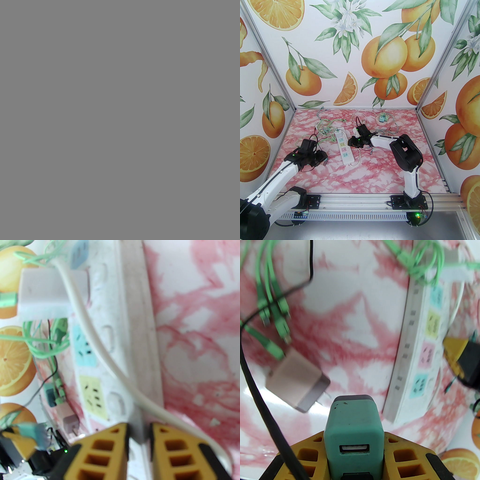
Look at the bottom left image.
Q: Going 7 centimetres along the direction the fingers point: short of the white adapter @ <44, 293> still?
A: no
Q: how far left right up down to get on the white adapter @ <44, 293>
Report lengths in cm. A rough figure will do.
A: 6 left, 8 up
